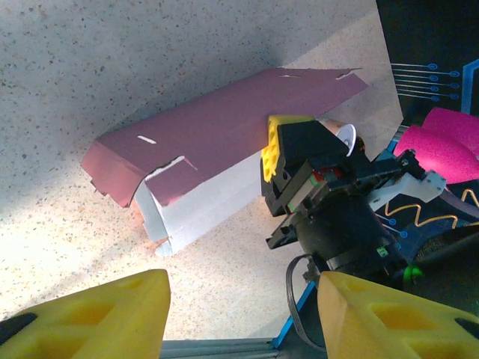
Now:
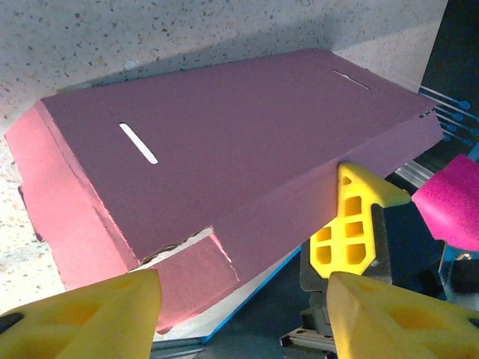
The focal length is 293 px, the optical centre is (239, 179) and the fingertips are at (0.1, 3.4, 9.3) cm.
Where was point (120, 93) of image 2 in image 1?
[137, 126]
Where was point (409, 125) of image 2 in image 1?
[327, 85]
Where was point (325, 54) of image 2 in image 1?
[276, 69]
